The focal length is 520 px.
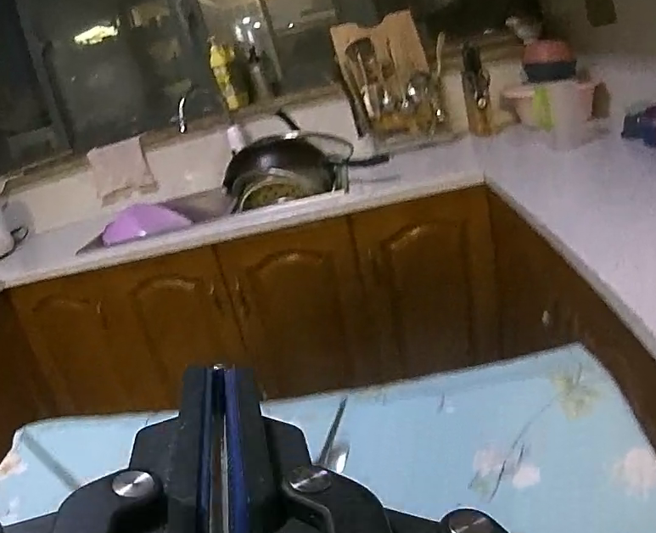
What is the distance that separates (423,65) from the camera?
1.522 m

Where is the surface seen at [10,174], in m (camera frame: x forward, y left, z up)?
(1.937, 1.356, 0.399)

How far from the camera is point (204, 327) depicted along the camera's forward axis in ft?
4.663

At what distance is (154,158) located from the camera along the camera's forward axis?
179.5 cm

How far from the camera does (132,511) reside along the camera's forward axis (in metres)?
0.069

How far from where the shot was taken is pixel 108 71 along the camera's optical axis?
6.034 feet

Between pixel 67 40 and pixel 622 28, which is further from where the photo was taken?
pixel 67 40

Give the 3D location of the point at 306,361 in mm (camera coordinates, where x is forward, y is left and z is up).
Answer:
(1455, 55, -267)

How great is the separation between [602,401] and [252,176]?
3.571 ft

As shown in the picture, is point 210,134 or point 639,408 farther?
point 210,134

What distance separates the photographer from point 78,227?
177.9 centimetres

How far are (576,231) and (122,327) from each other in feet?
3.976

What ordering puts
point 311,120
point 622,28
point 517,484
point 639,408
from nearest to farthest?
point 517,484 → point 639,408 → point 622,28 → point 311,120

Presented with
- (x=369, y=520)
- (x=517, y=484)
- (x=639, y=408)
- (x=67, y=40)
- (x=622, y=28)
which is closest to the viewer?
(x=369, y=520)

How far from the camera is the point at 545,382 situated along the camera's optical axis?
557 mm

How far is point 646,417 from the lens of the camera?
542mm

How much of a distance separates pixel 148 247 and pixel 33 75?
1.169 meters

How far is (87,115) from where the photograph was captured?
190.0 cm

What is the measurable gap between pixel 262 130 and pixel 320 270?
0.591 m

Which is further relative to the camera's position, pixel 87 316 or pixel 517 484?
pixel 87 316

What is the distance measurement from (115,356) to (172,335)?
212 millimetres

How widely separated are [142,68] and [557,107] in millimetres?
1495

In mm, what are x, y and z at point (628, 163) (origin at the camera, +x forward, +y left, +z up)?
(1014, -684, 212)
